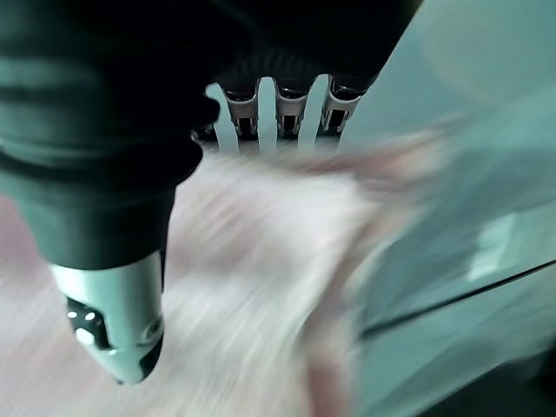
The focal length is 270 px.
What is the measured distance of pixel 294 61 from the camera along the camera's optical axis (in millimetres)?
75

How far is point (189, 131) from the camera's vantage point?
63 mm

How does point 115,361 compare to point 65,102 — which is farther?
point 115,361

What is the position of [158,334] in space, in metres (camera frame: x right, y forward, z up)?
(-0.033, 0.085, -0.035)

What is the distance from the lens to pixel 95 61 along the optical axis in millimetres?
44

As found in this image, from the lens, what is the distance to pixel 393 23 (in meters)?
0.070

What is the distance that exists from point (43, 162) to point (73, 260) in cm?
2.2

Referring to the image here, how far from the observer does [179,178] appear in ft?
0.212

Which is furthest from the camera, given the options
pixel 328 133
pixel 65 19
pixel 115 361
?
pixel 328 133

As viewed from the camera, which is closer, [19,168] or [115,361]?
[19,168]

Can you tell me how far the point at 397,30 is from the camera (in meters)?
0.073

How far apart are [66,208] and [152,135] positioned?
2.2 cm

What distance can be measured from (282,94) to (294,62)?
0.065 meters

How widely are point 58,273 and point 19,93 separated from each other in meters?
0.040

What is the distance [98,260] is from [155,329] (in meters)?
0.032

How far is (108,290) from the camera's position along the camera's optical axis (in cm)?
6.7

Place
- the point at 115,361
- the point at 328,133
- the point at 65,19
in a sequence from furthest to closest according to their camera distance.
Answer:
1. the point at 328,133
2. the point at 115,361
3. the point at 65,19

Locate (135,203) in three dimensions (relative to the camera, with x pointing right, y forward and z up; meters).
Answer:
(-0.028, 0.059, 0.004)

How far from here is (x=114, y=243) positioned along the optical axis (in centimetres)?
6.1

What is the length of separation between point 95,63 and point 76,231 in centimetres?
3.3

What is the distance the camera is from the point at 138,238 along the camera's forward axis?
65 millimetres

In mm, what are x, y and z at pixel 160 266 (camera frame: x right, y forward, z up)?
(-29, 77, -13)
